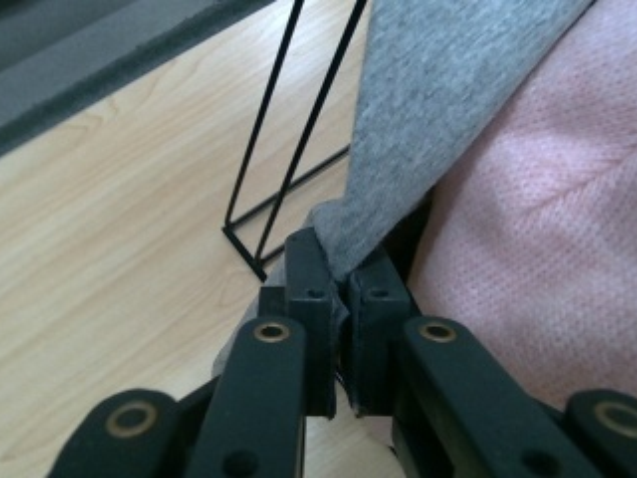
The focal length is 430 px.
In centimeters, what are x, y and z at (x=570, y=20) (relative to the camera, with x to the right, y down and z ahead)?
(4.9, -4.2, 8.7)

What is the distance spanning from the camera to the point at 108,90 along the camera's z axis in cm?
111.6

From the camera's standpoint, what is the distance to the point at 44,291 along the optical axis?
0.757 feet

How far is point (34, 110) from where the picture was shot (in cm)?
108.7

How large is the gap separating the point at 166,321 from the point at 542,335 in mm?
185

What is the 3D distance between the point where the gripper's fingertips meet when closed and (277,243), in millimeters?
135

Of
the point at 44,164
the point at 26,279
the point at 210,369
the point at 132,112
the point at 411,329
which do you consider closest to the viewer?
the point at 411,329

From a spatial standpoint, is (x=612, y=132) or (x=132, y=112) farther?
(x=132, y=112)

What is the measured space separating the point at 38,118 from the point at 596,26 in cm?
129.7

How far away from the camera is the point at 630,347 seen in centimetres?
7.8

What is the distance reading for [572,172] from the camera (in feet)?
0.279

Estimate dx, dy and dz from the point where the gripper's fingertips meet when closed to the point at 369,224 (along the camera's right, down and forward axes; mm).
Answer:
(9, -9, -25)

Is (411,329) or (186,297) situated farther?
(186,297)

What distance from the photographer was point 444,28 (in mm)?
71

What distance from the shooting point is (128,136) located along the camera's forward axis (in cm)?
28.3

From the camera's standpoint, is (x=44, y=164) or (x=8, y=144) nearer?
(x=44, y=164)

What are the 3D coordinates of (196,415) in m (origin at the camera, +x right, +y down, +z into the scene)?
(-0.018, 0.027, 0.063)

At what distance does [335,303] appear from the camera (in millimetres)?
87

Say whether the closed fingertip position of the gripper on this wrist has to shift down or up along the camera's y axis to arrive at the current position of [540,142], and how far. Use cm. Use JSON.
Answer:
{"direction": "up", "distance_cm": 2.6}

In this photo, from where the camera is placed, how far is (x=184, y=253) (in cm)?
24.2

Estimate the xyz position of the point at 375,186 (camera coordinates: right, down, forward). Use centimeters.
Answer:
(1.1, -1.0, 8.2)

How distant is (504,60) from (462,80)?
0.014m

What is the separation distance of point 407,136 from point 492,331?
0.048 metres

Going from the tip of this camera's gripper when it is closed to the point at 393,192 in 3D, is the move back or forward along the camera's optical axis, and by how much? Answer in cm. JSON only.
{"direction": "back", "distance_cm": 2.9}

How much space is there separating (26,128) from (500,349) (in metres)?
1.291

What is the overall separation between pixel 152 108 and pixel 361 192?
260 millimetres

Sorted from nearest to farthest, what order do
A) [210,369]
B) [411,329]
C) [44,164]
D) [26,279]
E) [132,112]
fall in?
[411,329]
[210,369]
[26,279]
[44,164]
[132,112]
